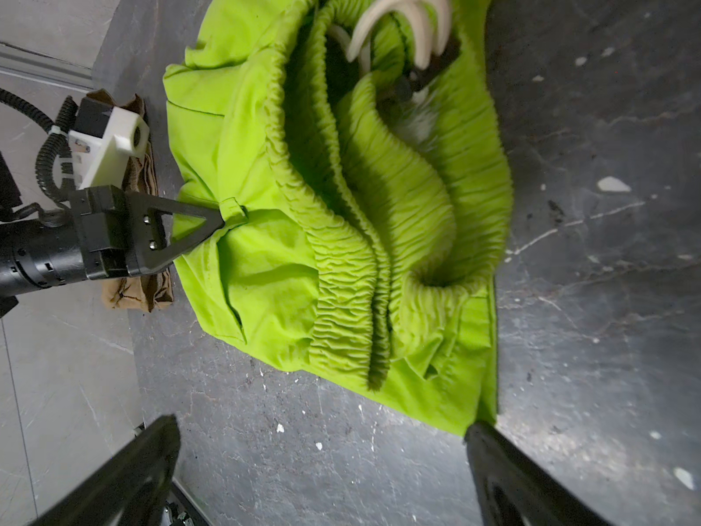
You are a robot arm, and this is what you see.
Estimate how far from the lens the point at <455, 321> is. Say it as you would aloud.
Sixteen centimetres
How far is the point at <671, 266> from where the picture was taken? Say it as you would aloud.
Twelve centimetres
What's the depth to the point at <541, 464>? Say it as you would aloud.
Fifteen centimetres
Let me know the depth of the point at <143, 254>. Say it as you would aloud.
Twenty-four centimetres
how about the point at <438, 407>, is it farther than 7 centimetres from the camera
Yes
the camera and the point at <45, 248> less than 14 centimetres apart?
No
